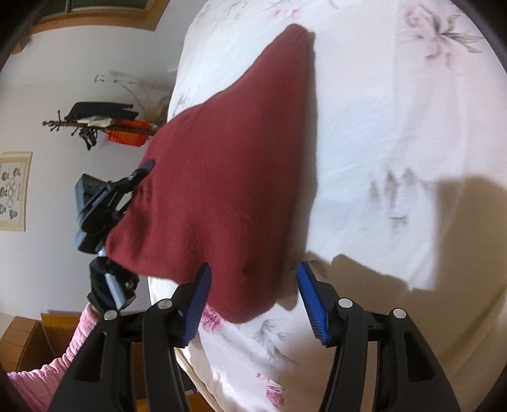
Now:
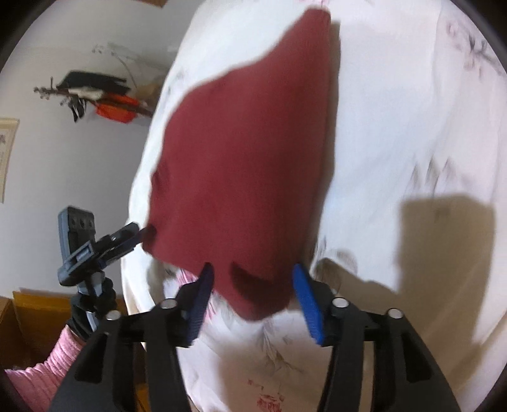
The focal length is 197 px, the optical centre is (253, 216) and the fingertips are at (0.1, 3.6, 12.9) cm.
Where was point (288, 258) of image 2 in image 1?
[271, 261]
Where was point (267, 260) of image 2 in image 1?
[251, 262]
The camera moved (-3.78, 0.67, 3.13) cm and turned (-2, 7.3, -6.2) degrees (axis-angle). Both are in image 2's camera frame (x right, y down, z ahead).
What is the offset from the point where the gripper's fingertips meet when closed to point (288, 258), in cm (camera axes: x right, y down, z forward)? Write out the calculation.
Match in image 1: (271, 261)
Lens distortion: small
Without the rotation = (271, 261) rotated by (2, -7.3, 6.2) degrees = (241, 254)
Shift in x = 241 − 288 = -47 px
Pixels from centre = 241 − 253 = -12 px
Depth = (focal length × move right − pixels from centre × move ahead) / shift = (197 × (-3.78) − (-12) × 3.13) / (-47) = (-744.66 − (-37.56)) / (-47) = -707.1 / (-47) = 15.0 cm
Right of the camera = (x − centre x) × depth / focal length = (288 − 253) × 15.0 / 197 = 2.7 cm
Down from the camera = (y − centre y) × depth / focal length = (258 − 216) × 15.0 / 197 = 3.2 cm
Offset = (right, down, depth) − fingertips = (2.7, 3.2, 15.0) − (0.1, 3.6, 12.9) = (2.6, -0.4, 2.1) cm
Between the fingers? no
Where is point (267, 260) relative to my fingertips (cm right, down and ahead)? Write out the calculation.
Match in image 1: (251, 262)
Lens distortion: small
Without the rotation = (251, 262) rotated by (2, -7.3, 6.2) degrees = (221, 253)
Shift in x = 221 − 267 = -46 px
Pixels from centre = 221 − 253 = -32 px
Depth = (focal length × move right − pixels from centre × move ahead) / shift = (197 × (-3.78) − (-32) × 3.13) / (-46) = (-744.66 − (-100.16)) / (-46) = -644.5 / (-46) = 14.0 cm
Right of the camera = (x − centre x) × depth / focal length = (267 − 253) × 14.0 / 197 = 1.0 cm
Down from the camera = (y − centre y) × depth / focal length = (260 − 216) × 14.0 / 197 = 3.1 cm
Offset = (right, down, depth) − fingertips = (1.0, 3.1, 14.0) − (0.1, 3.6, 12.9) = (0.9, -0.5, 1.1) cm
Between the fingers? maybe
